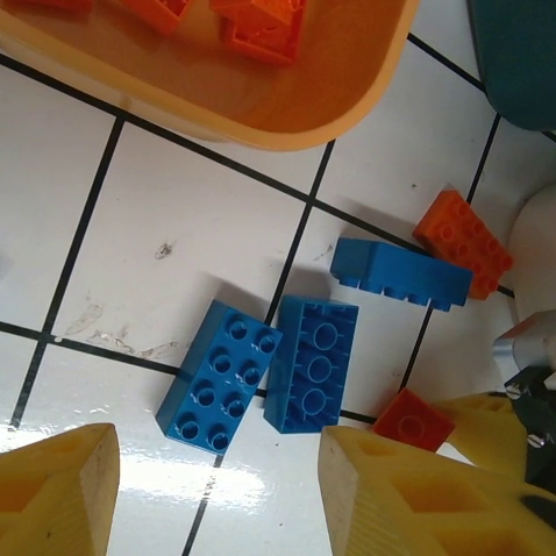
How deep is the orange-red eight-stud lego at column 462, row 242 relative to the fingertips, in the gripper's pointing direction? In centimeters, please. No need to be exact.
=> roughly 17 centimeters
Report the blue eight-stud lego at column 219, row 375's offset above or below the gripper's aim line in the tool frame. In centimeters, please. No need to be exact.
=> down by 5 centimeters
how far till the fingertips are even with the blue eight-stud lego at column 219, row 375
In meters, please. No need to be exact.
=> roughly 0.09 meters
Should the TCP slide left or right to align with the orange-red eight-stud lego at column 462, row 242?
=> right
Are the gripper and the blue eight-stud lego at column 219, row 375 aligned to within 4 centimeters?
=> no
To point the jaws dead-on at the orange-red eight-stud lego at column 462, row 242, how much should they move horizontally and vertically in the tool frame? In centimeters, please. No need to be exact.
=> right by 14 centimeters, then down by 2 centimeters
